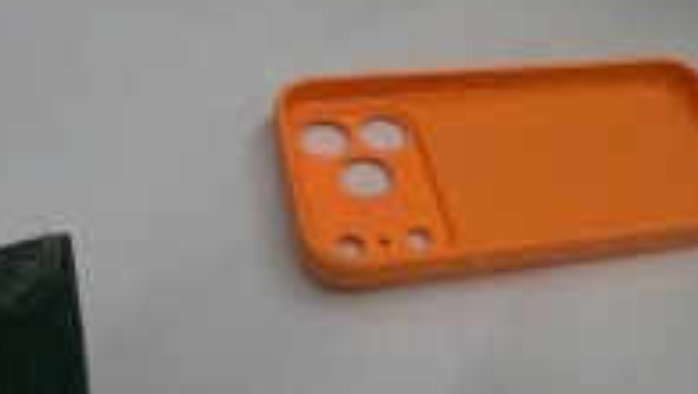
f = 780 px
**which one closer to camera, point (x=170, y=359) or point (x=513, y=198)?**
point (x=170, y=359)

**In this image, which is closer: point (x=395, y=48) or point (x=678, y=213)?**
point (x=678, y=213)

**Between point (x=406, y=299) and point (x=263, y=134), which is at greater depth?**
point (x=263, y=134)

